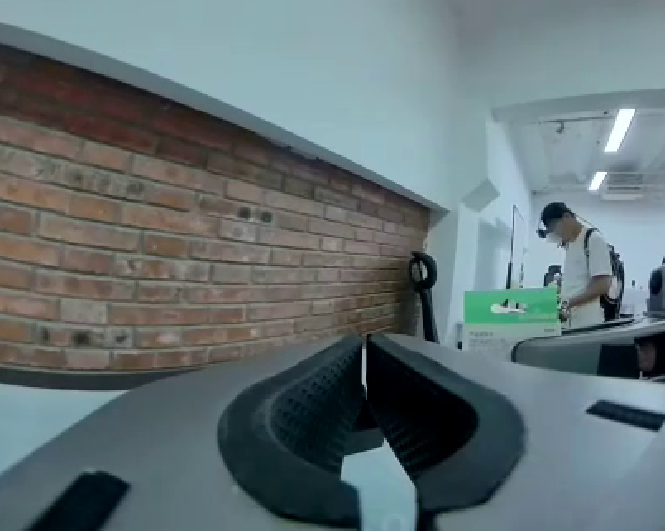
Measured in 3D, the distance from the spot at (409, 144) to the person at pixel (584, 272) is 128 cm.
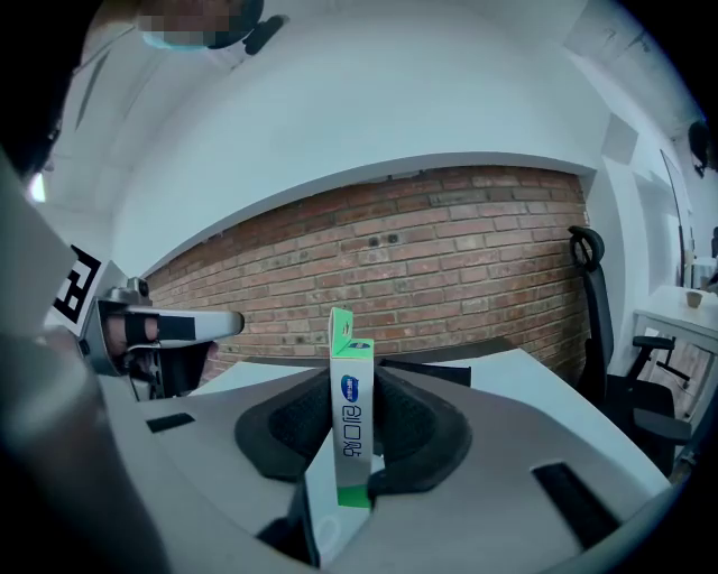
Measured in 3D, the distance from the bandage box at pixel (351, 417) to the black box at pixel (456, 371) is 38 cm.
